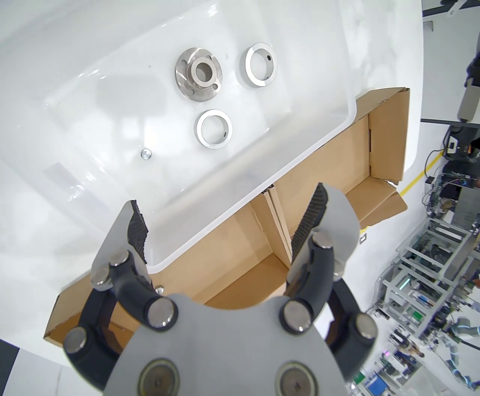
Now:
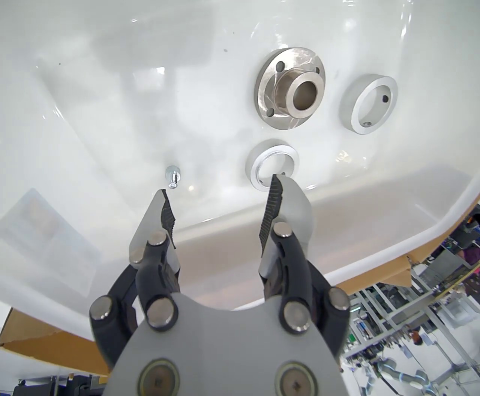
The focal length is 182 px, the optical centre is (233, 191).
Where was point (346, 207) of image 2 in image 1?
[283, 141]
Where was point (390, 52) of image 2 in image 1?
[255, 28]
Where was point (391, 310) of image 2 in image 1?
[440, 268]
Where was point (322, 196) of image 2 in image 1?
[267, 143]
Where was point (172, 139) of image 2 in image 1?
[137, 129]
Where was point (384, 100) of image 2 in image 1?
[269, 58]
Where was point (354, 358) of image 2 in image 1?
[427, 335]
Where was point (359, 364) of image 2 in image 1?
[436, 340]
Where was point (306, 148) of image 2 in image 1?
[233, 110]
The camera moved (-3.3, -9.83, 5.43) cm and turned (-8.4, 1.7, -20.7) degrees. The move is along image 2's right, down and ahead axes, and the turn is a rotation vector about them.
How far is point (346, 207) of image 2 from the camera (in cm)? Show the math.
Match in image 1: (283, 141)
Lens distortion: small
Corrected for the turn = (283, 141) rotated by (8.4, -1.7, 20.7) degrees = (299, 133)
Parallax in y = 133 - 207 = -74 px
Pixels from centre = 133 - 191 = -58 px
Depth = (focal length * move down - pixels from centre * move ahead) / parallax = (182 * (-9.83) - (-58) * 5.43) / (-74) = (-1789.06 - (-314.94)) / (-74) = -1474.12 / (-74) = 19.9 cm
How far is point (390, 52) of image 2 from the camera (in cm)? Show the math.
Match in image 1: (255, 28)
Lens distortion: too large to triangulate
Estimated depth ≈ 13.7 cm
